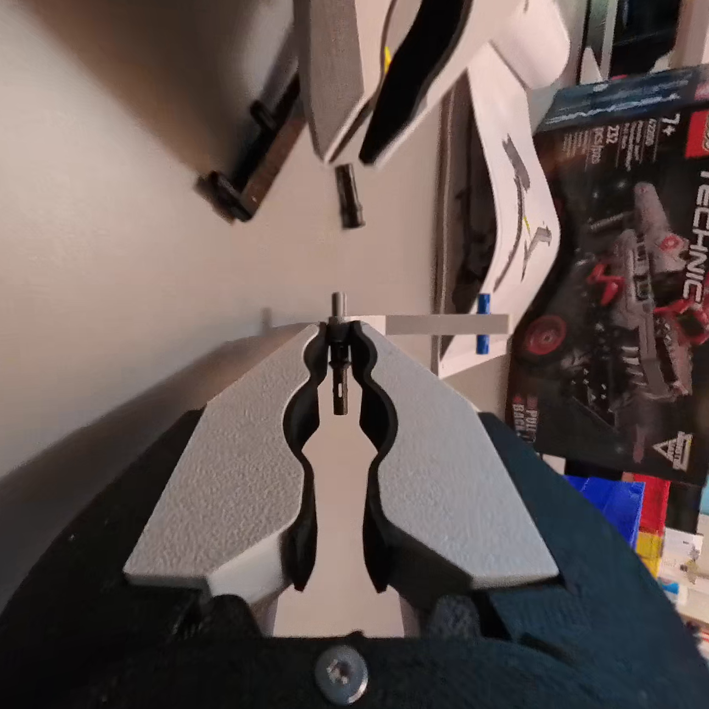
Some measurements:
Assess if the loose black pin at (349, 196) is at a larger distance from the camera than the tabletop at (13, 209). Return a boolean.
True

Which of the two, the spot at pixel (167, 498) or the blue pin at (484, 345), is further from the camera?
The blue pin at (484, 345).

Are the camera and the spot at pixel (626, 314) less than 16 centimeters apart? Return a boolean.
False

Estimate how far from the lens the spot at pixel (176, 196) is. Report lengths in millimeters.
119 millimeters.

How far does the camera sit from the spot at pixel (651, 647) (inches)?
2.2 inches.

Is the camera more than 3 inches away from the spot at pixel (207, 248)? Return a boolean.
True

